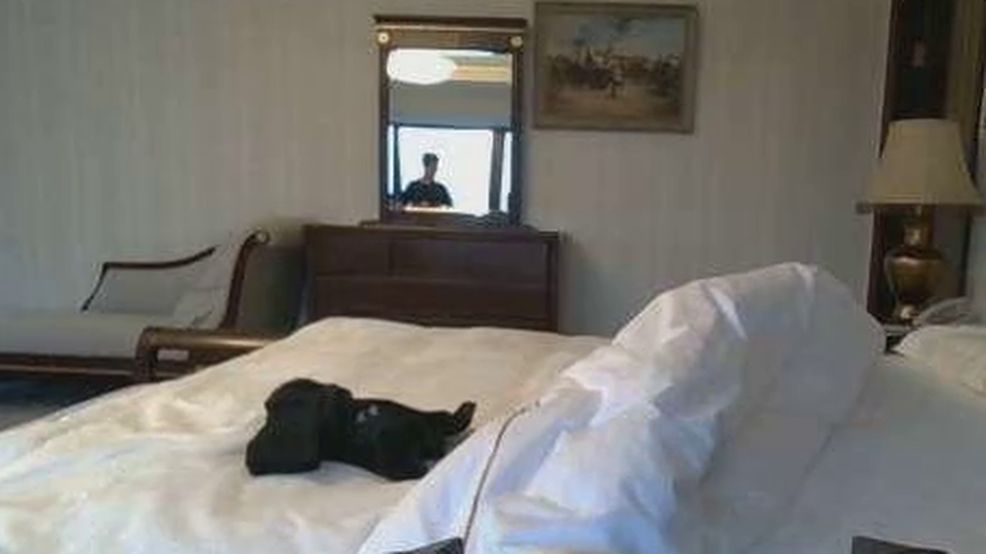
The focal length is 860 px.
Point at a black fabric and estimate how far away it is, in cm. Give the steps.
Location: (318, 423)
Opposite edges: (265, 426), (460, 433)
Size in pixels = sqrt((460 - 265)**2 + (433 - 426)**2) = 195 px
Physical size ~ 25.8 cm
Depth = focal length * physical size / size in pixels = 860 * 25.8 / 195 = 113.8 cm
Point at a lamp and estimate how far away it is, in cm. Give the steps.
Location: (924, 174)
Opposite edges: (894, 121), (942, 274)
Size in pixels = sqrt((942 - 894)**2 + (274 - 121)**2) = 160 px
Physical size ~ 56.6 cm
Depth = focal length * physical size / size in pixels = 860 * 56.6 / 160 = 304.2 cm
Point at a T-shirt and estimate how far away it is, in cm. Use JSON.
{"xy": [420, 191], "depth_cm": 427.7}
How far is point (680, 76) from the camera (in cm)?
421.3
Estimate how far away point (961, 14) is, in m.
3.240
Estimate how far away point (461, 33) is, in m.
4.119
